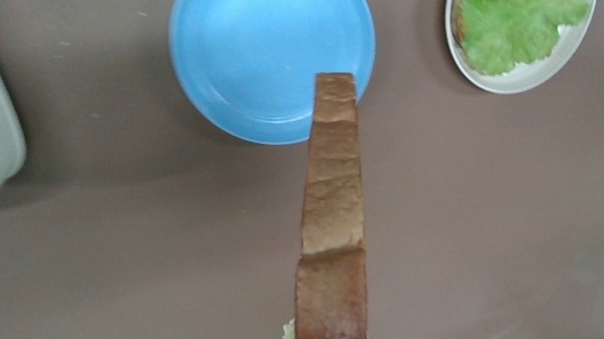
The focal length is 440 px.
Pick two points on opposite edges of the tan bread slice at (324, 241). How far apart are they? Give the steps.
Real size ≈ 1.8 cm
Endpoints: (302, 241), (363, 241)
Size in pixels = 363 - 302 = 61 px
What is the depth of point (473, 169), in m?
0.623
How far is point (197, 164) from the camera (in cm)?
49.4
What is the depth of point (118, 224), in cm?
49.8
